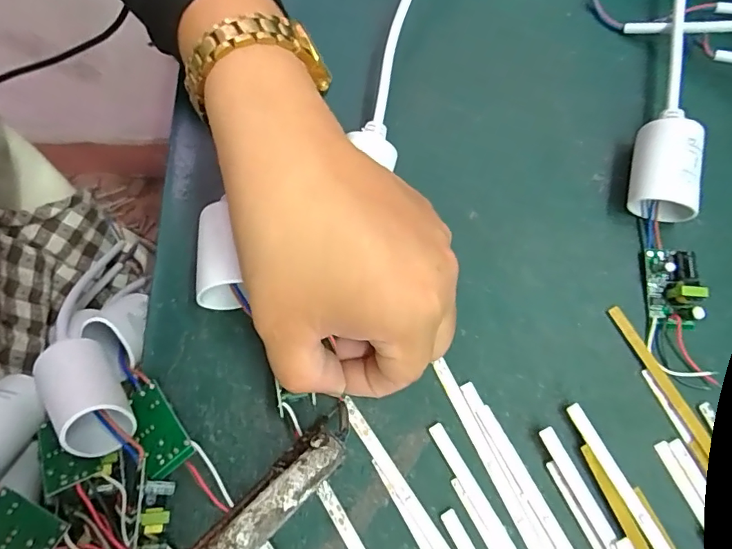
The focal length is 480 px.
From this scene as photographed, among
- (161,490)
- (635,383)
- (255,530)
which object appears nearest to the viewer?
(255,530)

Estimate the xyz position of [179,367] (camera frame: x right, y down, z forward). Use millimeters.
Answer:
(-85, 43, 221)

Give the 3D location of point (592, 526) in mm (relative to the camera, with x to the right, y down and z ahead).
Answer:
(92, 102, 195)

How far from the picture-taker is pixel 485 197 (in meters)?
0.243

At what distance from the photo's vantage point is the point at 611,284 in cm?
22.7

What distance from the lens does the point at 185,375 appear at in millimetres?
220

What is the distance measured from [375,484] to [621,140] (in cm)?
20.7

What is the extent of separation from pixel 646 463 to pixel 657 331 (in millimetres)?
58

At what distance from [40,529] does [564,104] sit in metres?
0.302

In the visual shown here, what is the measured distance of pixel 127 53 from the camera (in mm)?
817

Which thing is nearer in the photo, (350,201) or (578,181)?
(350,201)

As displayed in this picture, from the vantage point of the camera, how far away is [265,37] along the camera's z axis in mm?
174

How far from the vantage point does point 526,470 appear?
205mm

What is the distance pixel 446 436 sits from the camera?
20.9 centimetres

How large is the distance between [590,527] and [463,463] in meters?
0.055

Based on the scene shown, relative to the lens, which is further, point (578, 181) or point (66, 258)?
point (66, 258)

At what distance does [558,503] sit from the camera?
201 mm

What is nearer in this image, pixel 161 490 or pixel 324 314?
pixel 324 314

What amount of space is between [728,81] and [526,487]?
23.6 cm

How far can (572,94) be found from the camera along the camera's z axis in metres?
0.262

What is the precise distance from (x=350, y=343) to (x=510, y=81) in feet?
0.568

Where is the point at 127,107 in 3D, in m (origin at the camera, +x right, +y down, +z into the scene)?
(-0.455, -0.319, 0.924)

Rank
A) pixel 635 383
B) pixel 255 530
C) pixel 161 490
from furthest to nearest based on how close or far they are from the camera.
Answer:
pixel 635 383
pixel 161 490
pixel 255 530
